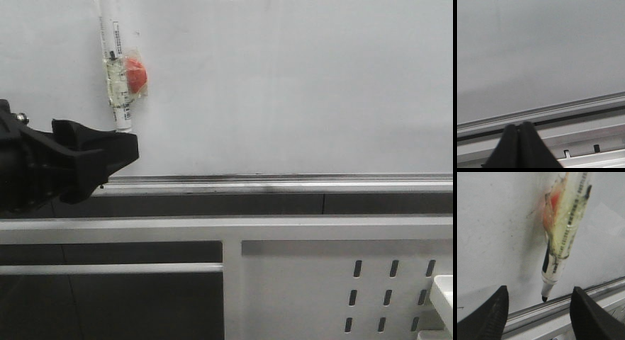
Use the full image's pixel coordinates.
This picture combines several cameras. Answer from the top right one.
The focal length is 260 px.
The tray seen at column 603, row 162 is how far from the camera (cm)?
36.4 centimeters

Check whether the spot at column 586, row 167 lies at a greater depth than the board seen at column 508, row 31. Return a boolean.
true

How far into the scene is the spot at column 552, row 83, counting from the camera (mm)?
264 millimeters

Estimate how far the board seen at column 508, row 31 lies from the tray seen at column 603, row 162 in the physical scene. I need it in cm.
24.1 centimeters

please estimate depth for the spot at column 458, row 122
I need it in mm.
286 millimeters

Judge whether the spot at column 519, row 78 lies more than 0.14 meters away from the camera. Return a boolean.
true

